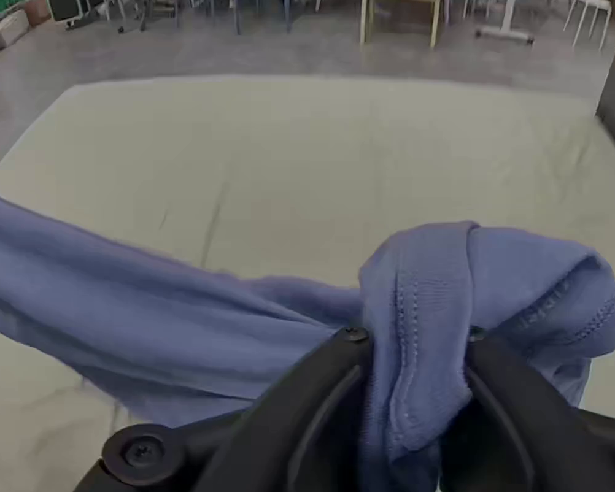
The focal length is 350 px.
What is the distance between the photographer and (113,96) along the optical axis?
109.5cm

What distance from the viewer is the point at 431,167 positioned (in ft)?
2.256

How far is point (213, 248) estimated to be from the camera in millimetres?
648

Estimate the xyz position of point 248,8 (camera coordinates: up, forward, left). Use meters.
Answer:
(2.317, 2.997, 0.742)

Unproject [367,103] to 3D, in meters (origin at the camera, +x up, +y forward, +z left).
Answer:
(0.375, 0.859, -0.150)

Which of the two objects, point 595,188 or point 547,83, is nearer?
point 595,188

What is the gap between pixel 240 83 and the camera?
1.004 m

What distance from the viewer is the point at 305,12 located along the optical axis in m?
2.742

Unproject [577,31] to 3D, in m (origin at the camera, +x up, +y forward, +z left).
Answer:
(1.875, 2.020, -2.344)

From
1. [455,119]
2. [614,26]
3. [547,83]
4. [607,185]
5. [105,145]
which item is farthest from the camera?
[614,26]

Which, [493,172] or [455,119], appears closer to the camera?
[493,172]

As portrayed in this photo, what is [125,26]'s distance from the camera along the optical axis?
327.3cm

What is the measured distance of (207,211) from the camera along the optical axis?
70.2 cm

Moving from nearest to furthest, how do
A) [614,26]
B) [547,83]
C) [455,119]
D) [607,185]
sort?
[607,185] → [455,119] → [547,83] → [614,26]

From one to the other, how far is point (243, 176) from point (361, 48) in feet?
6.293

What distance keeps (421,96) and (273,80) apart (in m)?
0.458

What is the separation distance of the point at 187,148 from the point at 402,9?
113.08 inches

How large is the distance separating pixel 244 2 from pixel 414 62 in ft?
7.619

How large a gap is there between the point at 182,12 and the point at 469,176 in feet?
12.823

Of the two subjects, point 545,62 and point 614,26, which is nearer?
point 545,62

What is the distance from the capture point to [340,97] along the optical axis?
889 millimetres

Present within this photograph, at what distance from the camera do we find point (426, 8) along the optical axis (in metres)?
2.622

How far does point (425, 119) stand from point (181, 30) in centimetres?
303.2
